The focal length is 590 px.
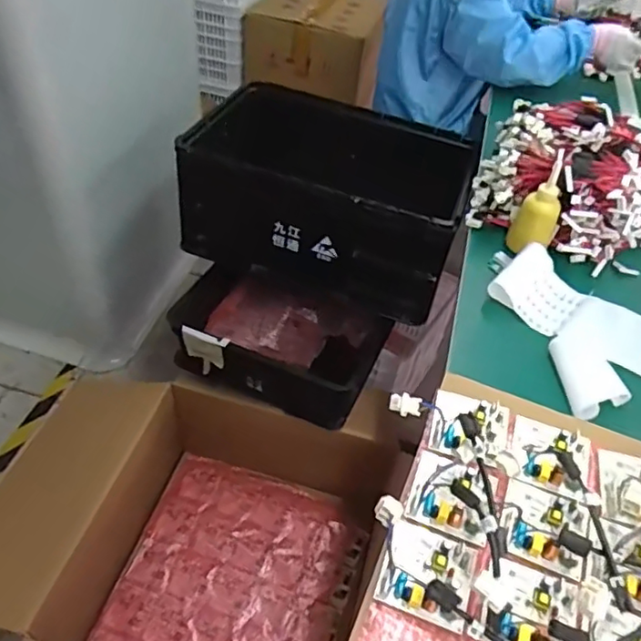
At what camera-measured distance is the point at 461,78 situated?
1.581m

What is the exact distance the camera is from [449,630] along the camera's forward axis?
555mm

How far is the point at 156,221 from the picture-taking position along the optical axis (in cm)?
176.5

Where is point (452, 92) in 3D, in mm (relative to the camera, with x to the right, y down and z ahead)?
(353, -612, 1572)

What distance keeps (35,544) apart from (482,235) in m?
1.173

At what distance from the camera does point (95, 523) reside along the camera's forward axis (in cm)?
111.4

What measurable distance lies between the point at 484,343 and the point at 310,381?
1.459 feet

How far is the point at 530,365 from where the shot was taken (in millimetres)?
857

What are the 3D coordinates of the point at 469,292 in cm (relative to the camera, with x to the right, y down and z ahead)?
(22.3, -4.2, 87.9)

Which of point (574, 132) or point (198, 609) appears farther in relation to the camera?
point (198, 609)

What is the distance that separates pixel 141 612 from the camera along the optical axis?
1184 millimetres

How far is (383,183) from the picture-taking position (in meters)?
1.487

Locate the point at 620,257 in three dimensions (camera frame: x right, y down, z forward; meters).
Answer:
(0.498, -0.105, 0.972)

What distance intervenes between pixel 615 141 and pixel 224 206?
743 millimetres

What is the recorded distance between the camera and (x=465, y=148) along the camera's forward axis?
141.2 cm

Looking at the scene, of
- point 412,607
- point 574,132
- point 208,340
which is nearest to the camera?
point 412,607

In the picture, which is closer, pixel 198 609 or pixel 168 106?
pixel 198 609

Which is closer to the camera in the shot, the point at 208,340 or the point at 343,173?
the point at 208,340

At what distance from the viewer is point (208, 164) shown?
3.837 ft

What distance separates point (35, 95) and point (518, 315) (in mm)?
1089

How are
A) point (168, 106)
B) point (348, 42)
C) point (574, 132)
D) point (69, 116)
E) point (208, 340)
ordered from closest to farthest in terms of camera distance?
point (574, 132)
point (208, 340)
point (69, 116)
point (168, 106)
point (348, 42)

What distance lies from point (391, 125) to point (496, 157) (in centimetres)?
52.1

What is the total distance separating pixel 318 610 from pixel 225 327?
640 millimetres
